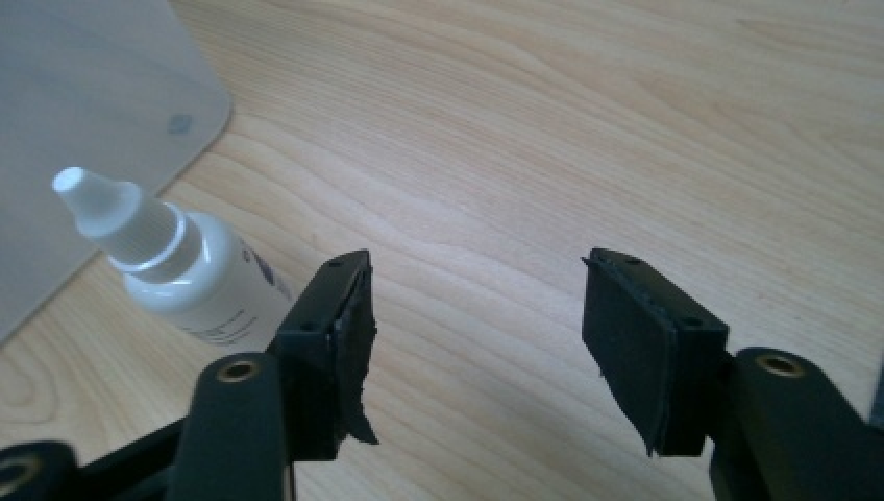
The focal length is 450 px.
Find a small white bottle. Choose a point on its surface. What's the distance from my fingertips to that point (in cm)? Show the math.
Where the fingertips would meet: pixel (477, 285), depth ≈ 11.2 cm
Small white bottle: pixel (201, 280), depth ≈ 11.6 cm
Forward = object depth − fingertip depth = 11.6 − 11.2 = 0.4 cm
Right of the fingertips ≈ -7.1 cm
Down from the fingertips ≈ -0.1 cm
Total distance = √(forward² + right² + down²) = √(0.4² + (-7.1)² + (-0.1)²) = 7.1 cm
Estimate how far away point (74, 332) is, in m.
0.17
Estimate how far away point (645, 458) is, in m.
0.13
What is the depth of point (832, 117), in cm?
17.5
